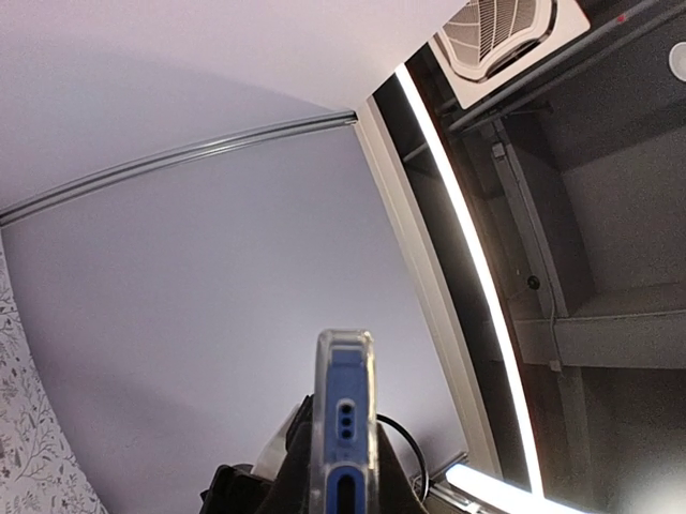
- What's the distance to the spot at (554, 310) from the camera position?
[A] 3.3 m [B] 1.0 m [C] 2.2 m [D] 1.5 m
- C
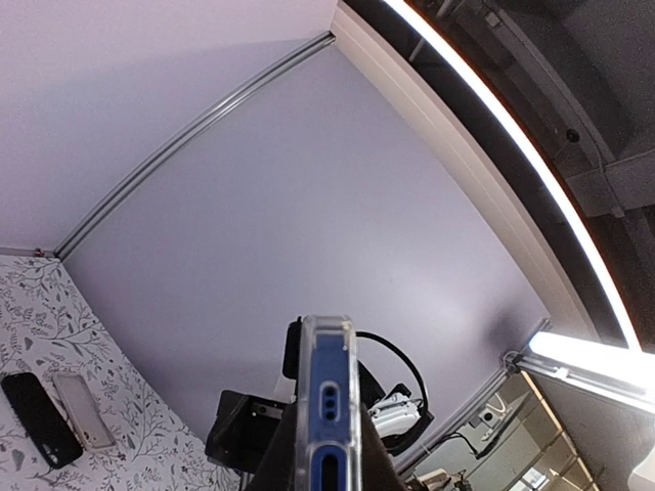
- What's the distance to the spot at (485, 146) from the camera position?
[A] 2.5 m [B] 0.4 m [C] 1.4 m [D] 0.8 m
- A
